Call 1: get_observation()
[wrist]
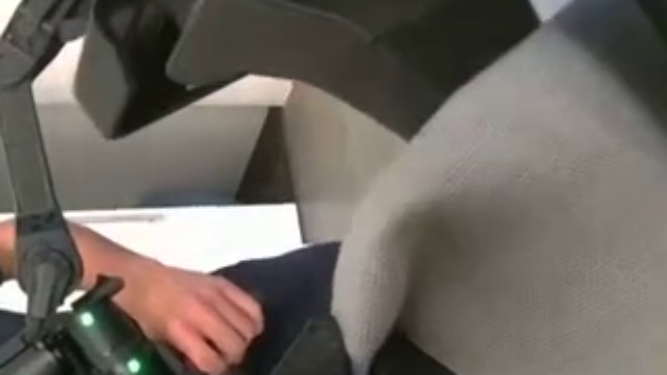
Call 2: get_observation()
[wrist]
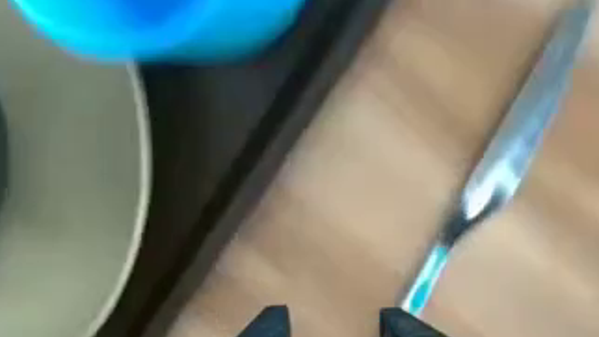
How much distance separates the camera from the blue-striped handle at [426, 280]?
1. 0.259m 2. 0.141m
1
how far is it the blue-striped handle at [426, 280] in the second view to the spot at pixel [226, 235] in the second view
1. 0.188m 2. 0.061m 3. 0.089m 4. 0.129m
3
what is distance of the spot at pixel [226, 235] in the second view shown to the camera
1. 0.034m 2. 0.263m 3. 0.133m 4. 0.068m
2
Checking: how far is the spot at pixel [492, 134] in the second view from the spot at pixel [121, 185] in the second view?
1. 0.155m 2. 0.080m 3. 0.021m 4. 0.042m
1
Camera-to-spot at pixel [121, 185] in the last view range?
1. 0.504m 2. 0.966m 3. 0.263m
3
